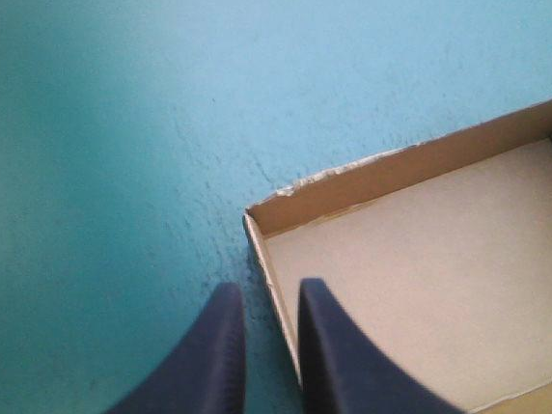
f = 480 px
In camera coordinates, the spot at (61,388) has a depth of 36.0 cm.
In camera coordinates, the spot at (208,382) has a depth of 7.5 cm.
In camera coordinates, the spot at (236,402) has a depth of 9.9 cm.
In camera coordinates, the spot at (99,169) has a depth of 39.6 cm.
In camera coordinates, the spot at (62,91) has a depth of 41.2 cm.
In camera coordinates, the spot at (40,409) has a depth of 35.7 cm.
